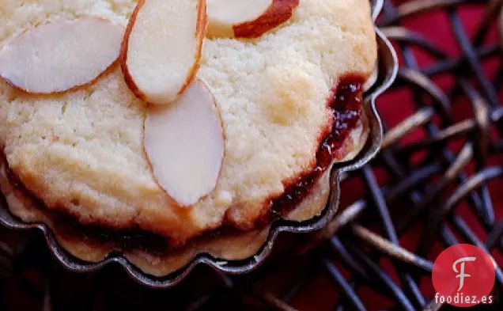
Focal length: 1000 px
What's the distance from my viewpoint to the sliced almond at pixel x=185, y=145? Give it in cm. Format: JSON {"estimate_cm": 15.0}
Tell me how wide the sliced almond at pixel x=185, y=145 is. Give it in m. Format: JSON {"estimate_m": 0.012}
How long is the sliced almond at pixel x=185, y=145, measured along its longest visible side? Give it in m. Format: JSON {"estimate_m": 0.019}
